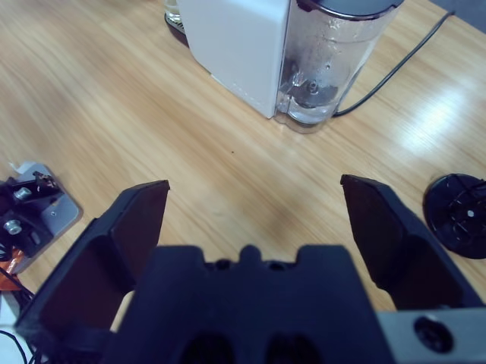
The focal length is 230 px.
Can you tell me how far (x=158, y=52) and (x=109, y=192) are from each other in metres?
0.253

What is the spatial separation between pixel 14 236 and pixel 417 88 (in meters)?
0.589

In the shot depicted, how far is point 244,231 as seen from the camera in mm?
283

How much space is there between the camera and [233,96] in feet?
1.146

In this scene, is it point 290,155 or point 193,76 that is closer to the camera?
point 290,155

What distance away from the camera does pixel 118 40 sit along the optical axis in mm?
389

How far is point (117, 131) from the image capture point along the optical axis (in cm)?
33.0

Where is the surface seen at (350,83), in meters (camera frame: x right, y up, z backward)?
(0.119, 0.128, -0.264)

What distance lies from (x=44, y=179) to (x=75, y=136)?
85 millimetres

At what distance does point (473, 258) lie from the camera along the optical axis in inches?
10.38

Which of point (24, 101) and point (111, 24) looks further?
point (111, 24)

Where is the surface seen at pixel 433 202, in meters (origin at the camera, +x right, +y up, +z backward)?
(0.235, -0.013, -0.286)

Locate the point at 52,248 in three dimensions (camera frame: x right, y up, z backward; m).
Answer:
(-0.246, -0.070, -0.278)

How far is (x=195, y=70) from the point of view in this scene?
366mm

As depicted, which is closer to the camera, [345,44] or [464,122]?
[345,44]

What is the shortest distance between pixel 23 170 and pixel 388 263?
436mm

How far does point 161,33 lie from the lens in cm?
39.2

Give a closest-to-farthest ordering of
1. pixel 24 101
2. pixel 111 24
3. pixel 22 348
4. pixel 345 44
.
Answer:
pixel 345 44 < pixel 22 348 < pixel 24 101 < pixel 111 24

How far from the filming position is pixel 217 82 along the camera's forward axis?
35.7cm

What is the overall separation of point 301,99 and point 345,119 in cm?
10.2

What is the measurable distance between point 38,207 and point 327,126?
0.399 metres

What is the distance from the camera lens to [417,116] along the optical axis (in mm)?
334

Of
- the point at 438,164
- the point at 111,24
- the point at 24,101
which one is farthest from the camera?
the point at 111,24
